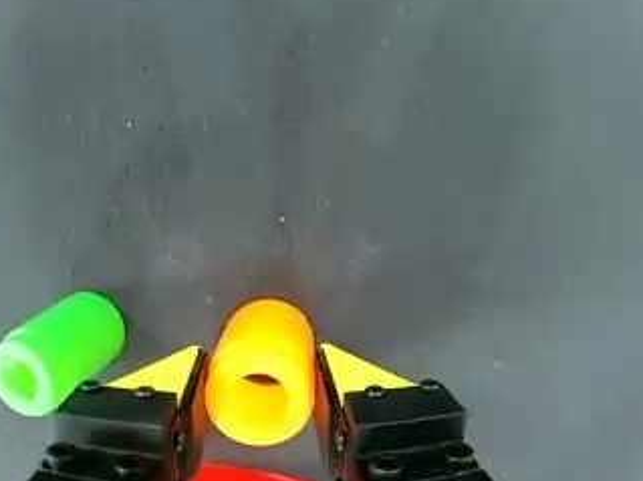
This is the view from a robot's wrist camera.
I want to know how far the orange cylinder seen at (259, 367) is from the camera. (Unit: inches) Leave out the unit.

3.7

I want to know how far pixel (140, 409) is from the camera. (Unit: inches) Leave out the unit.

2.9

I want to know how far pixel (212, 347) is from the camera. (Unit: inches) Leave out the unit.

5.5

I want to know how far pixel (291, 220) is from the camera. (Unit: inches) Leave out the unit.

5.5

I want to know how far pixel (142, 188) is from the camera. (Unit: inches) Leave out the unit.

5.2

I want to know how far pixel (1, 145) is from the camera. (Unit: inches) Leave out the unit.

4.9

